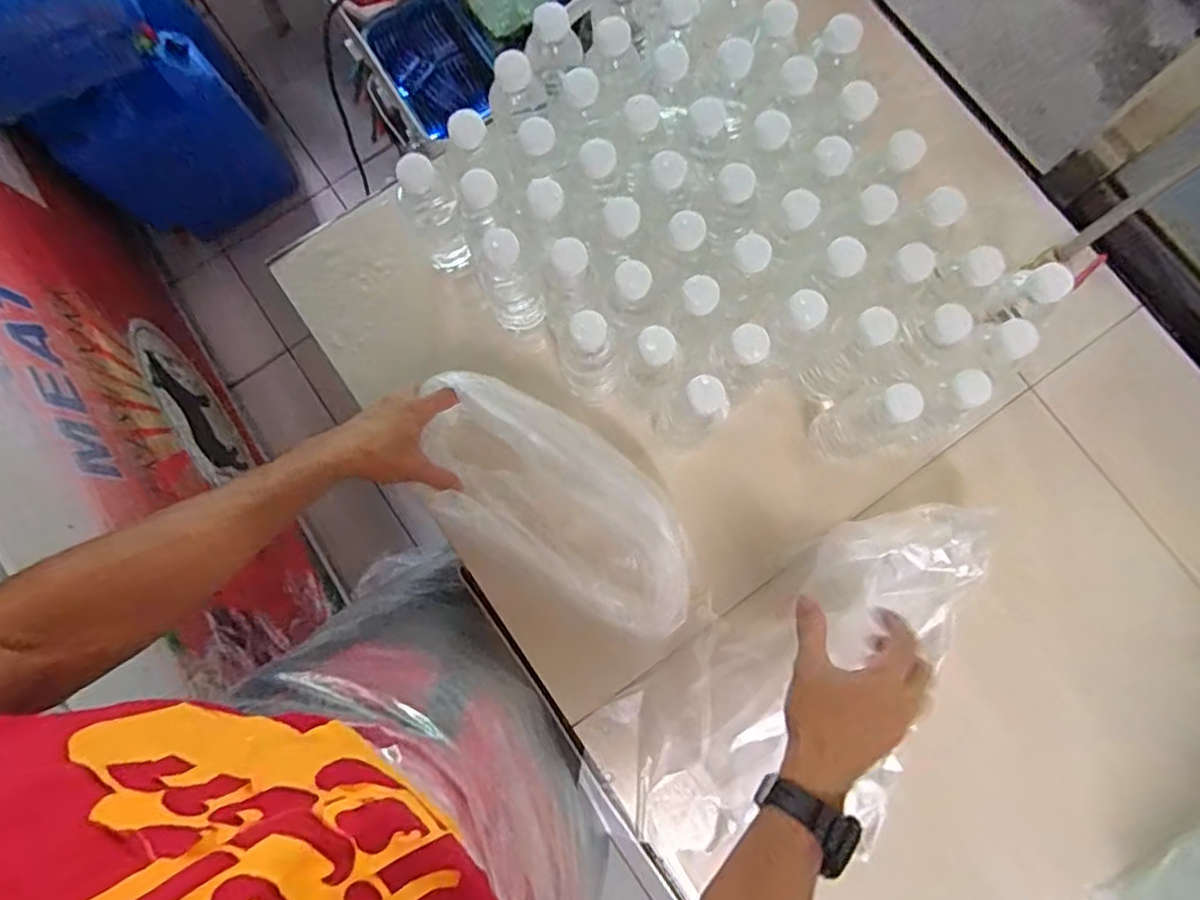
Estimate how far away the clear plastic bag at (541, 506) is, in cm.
62.0
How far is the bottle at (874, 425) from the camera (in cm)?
58.8
